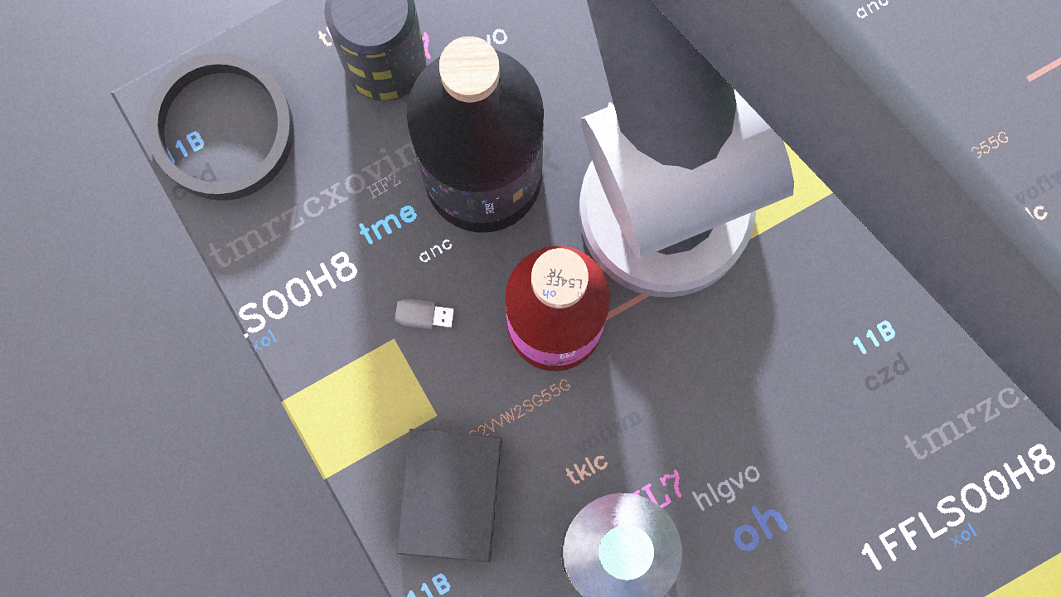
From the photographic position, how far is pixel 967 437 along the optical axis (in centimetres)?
132.8

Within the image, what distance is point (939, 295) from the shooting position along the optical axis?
3.497 ft

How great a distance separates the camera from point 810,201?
4.418 ft

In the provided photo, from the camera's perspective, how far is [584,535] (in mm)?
1193

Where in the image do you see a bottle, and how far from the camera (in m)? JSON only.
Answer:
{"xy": [556, 308], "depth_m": 1.122}

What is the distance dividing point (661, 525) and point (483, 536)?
0.138 metres

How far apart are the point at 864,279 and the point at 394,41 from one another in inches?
13.50

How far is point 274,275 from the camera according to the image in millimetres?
1341

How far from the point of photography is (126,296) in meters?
2.113

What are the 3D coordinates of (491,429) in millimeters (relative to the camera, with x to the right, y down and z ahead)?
(-24, 83, 1329)

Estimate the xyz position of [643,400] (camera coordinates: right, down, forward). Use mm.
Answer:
(72, 65, 1331)

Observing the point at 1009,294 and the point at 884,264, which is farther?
the point at 884,264

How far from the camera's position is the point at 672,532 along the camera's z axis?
3.946 feet

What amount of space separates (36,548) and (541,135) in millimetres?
1084

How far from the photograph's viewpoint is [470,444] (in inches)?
50.96

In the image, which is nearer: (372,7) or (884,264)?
(372,7)

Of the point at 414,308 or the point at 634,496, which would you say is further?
the point at 414,308

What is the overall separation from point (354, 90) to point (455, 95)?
0.309m
